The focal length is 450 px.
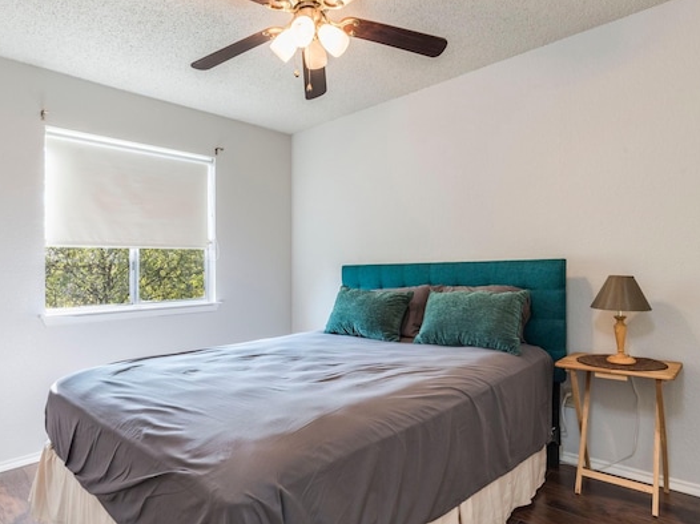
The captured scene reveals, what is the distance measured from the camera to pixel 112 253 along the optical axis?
3.35 meters

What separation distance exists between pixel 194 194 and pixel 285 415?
2820mm

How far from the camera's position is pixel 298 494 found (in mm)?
1132

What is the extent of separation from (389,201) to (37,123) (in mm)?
2544

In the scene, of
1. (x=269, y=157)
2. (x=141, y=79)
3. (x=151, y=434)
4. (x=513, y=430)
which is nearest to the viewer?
(x=151, y=434)

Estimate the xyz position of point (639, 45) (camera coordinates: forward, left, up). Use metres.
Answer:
(2.54, -1.58, 1.18)

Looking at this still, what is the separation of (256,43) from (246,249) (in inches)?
90.1

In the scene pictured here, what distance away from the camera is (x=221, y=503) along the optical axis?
103cm

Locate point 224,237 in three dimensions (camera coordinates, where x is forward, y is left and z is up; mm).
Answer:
(3929, 1117, 215)

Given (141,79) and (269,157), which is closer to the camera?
(141,79)

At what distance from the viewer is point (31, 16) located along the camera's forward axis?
2343mm

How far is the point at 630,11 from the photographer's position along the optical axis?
2.51 meters

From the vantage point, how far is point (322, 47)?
2.07 m

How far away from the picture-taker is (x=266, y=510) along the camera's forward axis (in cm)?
105

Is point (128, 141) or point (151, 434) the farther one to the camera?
point (128, 141)

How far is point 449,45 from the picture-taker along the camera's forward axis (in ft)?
9.12

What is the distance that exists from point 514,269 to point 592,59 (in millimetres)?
1302

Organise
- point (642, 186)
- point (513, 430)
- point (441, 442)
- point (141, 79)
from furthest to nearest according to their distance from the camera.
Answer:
point (141, 79) > point (642, 186) > point (513, 430) > point (441, 442)

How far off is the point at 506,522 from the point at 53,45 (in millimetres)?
3561

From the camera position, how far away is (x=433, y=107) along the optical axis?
3393 millimetres

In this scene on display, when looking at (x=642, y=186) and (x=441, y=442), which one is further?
(x=642, y=186)

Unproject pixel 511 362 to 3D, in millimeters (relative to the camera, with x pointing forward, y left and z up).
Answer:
(2294, -817, -511)

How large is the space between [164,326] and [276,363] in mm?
1729
